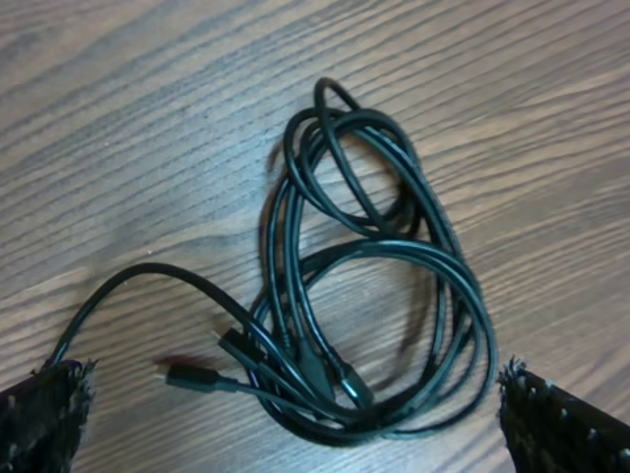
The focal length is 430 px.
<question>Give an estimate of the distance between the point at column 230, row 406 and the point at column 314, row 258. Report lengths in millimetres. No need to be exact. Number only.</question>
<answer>91</answer>
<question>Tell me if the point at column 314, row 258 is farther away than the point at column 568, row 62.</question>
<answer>no</answer>
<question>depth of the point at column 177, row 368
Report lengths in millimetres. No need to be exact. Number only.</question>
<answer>207</answer>
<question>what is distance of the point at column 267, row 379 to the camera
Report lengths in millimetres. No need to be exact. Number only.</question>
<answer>213</answer>
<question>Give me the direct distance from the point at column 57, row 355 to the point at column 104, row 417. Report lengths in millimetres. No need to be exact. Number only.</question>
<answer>39</answer>
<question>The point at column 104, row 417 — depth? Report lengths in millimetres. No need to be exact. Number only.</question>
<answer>206</answer>
